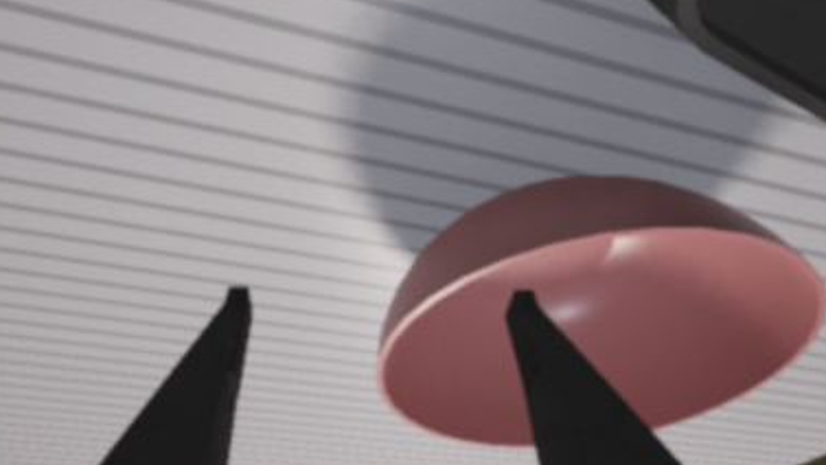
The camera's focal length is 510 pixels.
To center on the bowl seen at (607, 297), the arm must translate right.
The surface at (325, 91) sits 106 millimeters from the gripper's fingertips.
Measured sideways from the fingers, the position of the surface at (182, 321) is 116 millimeters to the left.
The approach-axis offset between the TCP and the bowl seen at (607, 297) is 99 millimeters.
